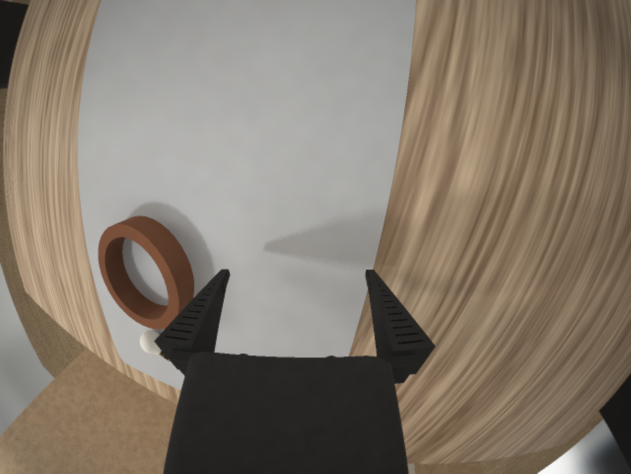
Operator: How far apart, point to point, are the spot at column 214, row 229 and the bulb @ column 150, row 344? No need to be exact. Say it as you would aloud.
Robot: One hundred forty-six millimetres
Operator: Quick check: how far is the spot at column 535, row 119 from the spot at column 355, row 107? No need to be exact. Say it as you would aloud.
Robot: One hundred twenty-seven millimetres
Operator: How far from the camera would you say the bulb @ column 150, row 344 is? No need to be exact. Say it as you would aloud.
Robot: Two hundred nine millimetres
